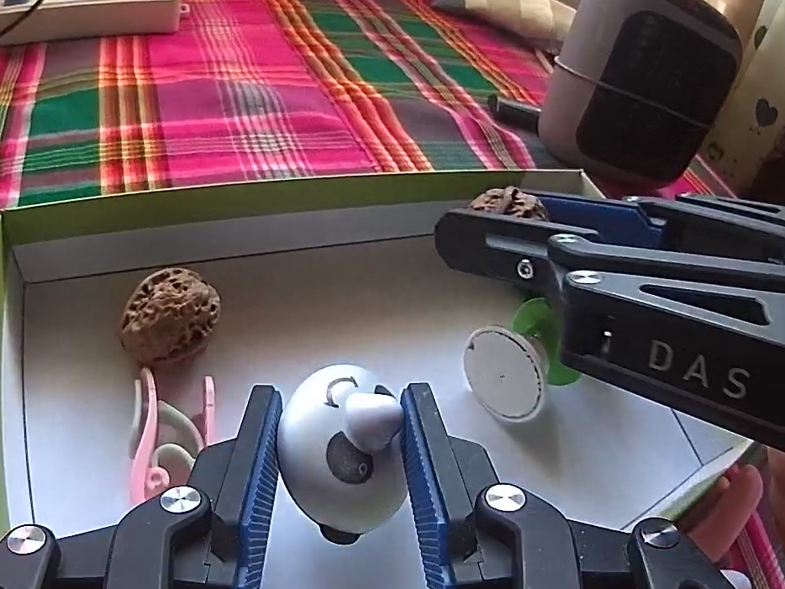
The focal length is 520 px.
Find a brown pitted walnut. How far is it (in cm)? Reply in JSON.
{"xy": [172, 308], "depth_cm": 13.5}
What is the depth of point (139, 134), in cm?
22.2
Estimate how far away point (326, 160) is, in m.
0.241
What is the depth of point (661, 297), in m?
0.078
